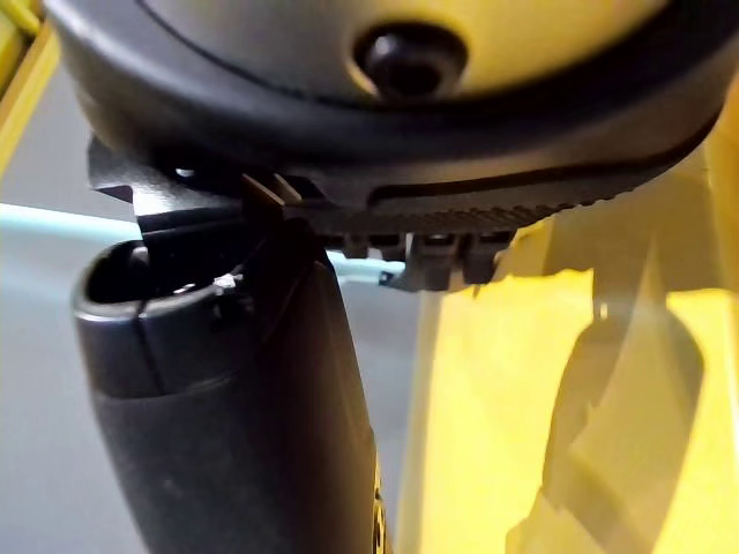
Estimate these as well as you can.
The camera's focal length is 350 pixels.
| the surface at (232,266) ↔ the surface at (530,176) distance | 46 mm |
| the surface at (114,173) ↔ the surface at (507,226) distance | 69 mm |
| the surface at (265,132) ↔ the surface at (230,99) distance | 5 mm |
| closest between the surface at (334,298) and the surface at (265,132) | the surface at (265,132) |
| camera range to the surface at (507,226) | 69 mm |
